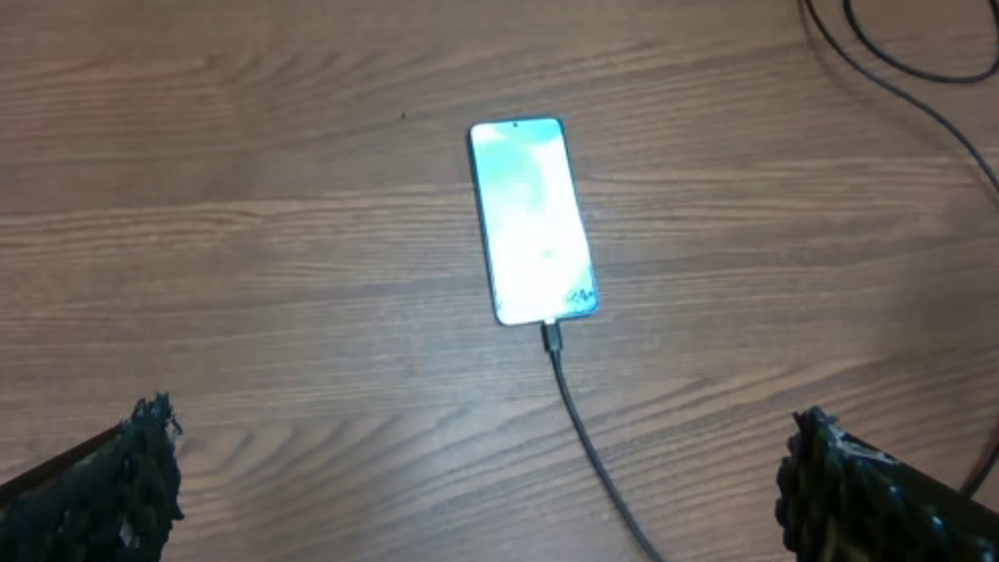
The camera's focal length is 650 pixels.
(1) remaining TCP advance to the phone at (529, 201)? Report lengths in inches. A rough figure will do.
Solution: Approx. 15 inches.
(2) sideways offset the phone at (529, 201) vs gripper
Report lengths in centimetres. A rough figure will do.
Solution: 3 centimetres to the right.
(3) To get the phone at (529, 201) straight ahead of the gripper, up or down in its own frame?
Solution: Down.
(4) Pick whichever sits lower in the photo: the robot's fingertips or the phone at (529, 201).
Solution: The robot's fingertips.
